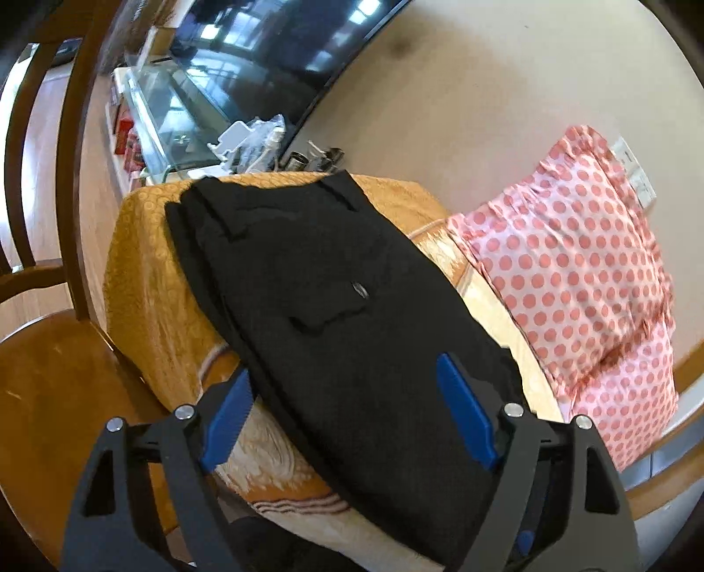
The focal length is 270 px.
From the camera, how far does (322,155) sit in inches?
25.41

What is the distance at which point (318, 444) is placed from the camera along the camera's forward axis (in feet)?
0.33

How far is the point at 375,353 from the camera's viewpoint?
0.15 m

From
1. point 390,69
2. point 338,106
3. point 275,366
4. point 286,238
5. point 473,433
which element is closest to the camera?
point 473,433

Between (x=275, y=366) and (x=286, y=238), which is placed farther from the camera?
(x=286, y=238)

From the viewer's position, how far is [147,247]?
12.6 centimetres

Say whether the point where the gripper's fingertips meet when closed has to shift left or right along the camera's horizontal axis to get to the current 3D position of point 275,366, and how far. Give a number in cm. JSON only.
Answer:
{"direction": "left", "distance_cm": 3.2}

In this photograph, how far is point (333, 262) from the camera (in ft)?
0.56

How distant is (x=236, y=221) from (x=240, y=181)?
0.249 ft

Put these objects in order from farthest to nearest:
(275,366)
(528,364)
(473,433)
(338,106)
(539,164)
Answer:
(338,106)
(539,164)
(528,364)
(275,366)
(473,433)

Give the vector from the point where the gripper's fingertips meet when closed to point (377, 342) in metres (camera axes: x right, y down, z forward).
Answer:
(0.015, -0.004, 0.021)

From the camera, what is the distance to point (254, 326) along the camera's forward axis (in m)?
0.11

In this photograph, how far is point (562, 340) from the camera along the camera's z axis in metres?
0.41

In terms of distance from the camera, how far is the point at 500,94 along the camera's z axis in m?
0.43

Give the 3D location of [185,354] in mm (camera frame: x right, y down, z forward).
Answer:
(-97, 39, 133)

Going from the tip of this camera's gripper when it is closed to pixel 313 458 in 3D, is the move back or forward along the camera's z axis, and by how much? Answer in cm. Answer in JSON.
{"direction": "back", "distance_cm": 3.1}

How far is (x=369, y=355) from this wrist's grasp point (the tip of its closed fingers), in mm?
16

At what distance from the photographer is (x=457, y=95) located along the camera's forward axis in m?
0.48

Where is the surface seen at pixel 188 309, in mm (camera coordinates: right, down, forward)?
(-81, 10, 118)

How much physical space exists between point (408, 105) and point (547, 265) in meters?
0.49

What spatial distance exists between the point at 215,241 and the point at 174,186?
2.71 inches

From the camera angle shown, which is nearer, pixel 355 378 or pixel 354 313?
pixel 355 378

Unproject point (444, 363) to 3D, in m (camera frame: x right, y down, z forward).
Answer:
(0.038, 0.031, 0.104)

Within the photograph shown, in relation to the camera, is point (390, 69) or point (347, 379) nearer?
point (347, 379)

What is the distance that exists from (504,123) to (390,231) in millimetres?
495

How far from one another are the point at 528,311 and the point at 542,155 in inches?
13.89

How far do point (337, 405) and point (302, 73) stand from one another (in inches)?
27.07
